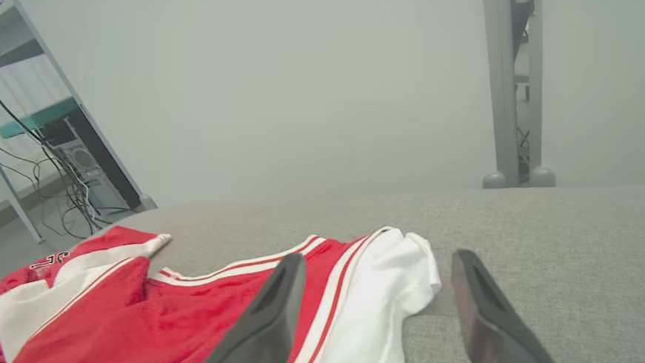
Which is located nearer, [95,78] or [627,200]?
[627,200]

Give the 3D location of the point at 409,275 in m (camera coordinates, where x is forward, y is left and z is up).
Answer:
(0.211, -0.053, -0.057)

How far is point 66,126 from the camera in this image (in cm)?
140.2

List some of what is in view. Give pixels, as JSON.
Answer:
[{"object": "garment", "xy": [121, 355]}]

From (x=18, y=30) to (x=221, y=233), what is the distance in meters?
0.957

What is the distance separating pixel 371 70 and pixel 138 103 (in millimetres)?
556

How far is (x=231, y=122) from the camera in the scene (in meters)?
0.792

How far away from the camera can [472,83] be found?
0.539 m

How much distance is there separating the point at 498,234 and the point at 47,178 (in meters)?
2.169

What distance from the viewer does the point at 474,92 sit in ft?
1.784

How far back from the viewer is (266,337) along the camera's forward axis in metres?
0.077

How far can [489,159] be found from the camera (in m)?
0.577

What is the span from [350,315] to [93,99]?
37.98 inches

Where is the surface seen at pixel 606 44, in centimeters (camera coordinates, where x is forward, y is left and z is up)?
(43.9, -36.1, 17.8)

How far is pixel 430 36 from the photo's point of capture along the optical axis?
1.765 feet

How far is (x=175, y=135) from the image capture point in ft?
2.907

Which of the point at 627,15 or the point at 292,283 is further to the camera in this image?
the point at 627,15

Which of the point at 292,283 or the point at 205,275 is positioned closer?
the point at 292,283
